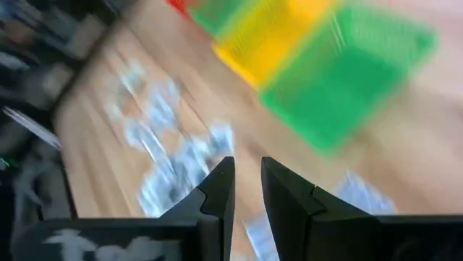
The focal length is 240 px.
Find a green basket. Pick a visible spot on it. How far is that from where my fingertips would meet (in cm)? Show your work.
Where the fingertips would meet: at (253, 171), depth ≈ 10.9 cm
Green basket: at (352, 61), depth ≈ 29.9 cm
Ahead = object depth − fingertip depth = 29.9 − 10.9 = 19.0 cm
Right of the fingertips ≈ 14.5 cm
Down from the fingertips ≈ -10.7 cm
Straight-line distance = √(ahead² + right² + down²) = √(19.0² + 14.5² + (-10.7)²) = 26.2 cm
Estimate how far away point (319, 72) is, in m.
0.319
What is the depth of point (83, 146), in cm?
58.5
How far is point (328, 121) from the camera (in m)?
0.295
